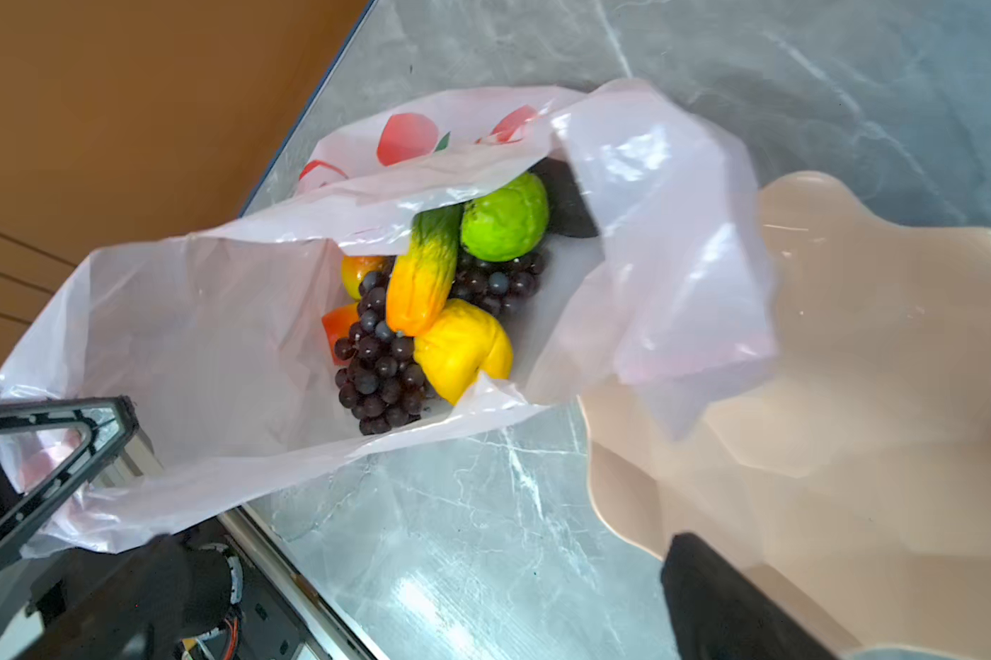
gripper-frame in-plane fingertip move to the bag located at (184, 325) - 14.4 cm to the left, 6.0 cm down
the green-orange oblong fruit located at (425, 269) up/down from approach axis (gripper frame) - 5.9 cm down
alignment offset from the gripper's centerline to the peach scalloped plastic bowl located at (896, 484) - 26.7 cm to the right, 12.7 cm down
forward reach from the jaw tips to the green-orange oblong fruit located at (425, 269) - 25.7 cm
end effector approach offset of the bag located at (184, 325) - 18.5 cm
